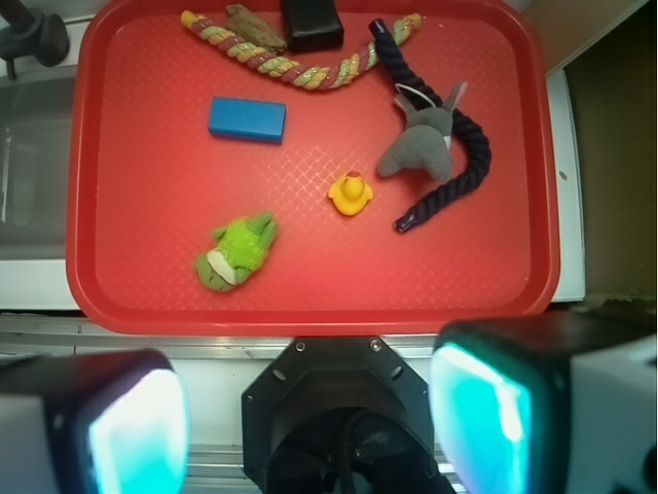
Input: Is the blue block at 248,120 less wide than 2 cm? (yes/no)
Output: no
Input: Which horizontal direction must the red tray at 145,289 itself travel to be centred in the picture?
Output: right
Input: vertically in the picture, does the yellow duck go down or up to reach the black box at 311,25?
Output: up
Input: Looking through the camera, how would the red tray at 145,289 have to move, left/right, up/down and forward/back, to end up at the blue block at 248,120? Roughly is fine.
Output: right 8 cm, up 14 cm and back 0 cm
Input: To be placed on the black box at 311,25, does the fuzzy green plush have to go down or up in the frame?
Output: up
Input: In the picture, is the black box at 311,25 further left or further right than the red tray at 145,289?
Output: right
